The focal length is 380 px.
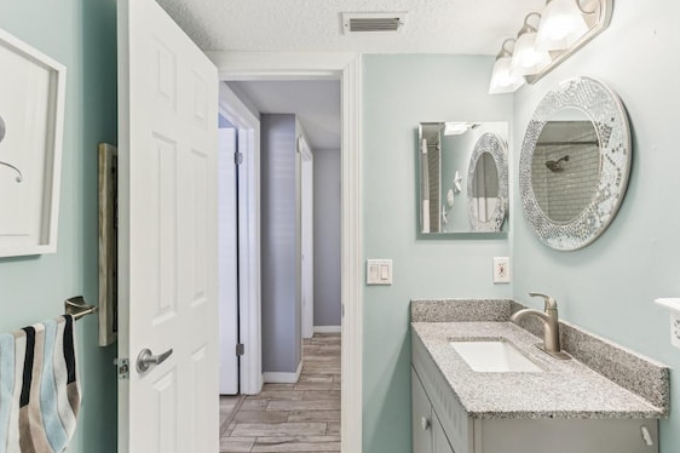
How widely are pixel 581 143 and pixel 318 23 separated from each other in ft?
3.54

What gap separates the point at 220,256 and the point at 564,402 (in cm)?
253

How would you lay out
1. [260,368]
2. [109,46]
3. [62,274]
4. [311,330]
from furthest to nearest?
[311,330] → [260,368] → [109,46] → [62,274]

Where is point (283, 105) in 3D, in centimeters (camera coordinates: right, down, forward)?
(-44, -94, 301)

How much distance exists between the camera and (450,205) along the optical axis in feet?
5.82

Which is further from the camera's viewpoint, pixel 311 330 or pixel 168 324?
pixel 311 330

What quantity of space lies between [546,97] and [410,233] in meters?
0.79

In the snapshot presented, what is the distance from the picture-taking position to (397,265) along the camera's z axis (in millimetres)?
1797

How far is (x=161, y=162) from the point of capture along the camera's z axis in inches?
49.8

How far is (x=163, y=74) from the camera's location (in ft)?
4.22

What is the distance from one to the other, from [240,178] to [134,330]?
1999mm

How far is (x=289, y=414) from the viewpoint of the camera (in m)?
2.66

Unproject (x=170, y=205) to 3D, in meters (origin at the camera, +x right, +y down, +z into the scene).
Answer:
(-0.57, -0.07, 1.31)

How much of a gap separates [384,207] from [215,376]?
107 centimetres

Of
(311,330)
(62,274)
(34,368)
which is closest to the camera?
(34,368)

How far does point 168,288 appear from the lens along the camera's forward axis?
1303 mm

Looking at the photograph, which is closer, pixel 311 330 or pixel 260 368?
pixel 260 368

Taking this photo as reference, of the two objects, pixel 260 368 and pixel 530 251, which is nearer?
pixel 530 251

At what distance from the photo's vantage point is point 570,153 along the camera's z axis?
1.27 m

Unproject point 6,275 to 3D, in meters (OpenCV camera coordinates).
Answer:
(-0.74, 0.11, 0.89)

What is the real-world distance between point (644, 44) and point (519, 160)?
71 cm

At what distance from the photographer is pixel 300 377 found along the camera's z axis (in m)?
3.33

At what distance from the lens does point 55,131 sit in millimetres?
946
